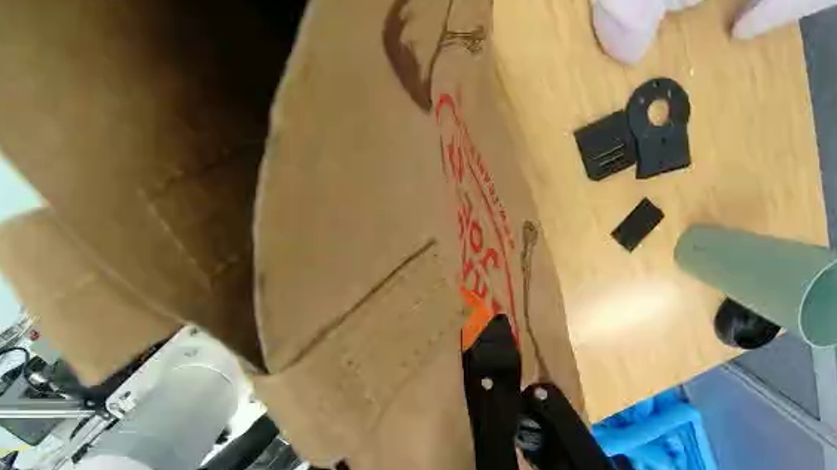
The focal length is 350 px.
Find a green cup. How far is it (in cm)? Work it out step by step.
Pixel: (821, 293)
Edge pixels: (768, 319), (784, 240)
Apparent size = √((784 − 768)² + (319 − 240)²) = 81 px
Physical size ≈ 7.8 cm
Distance from the camera = focal length × physical size / apparent size = 350 × 7.8 / 81 = 33.7 cm
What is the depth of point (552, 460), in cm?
11.4
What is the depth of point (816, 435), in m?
0.69
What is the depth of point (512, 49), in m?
0.36
